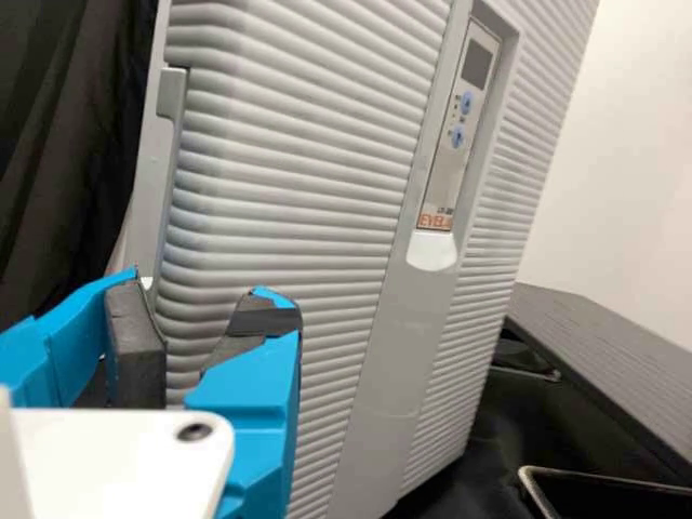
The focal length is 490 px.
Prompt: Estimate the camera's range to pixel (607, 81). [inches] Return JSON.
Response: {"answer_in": 32.3}

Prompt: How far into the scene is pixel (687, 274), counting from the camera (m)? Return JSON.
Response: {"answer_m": 0.813}

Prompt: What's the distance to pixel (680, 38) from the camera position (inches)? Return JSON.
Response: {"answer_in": 30.5}

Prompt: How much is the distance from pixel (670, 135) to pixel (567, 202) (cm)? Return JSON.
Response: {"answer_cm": 18.6}

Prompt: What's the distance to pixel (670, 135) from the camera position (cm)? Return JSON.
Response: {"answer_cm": 80.1}

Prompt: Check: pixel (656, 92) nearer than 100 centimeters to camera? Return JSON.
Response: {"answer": true}

